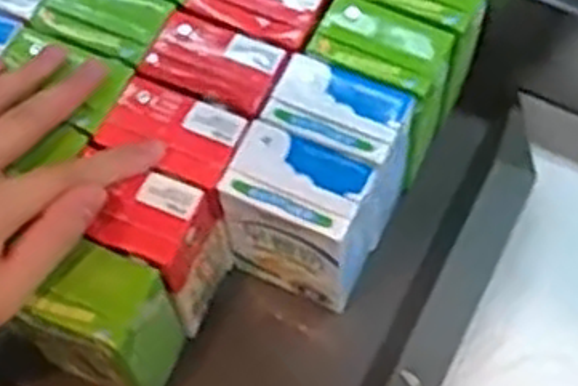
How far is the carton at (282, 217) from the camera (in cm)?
50.2
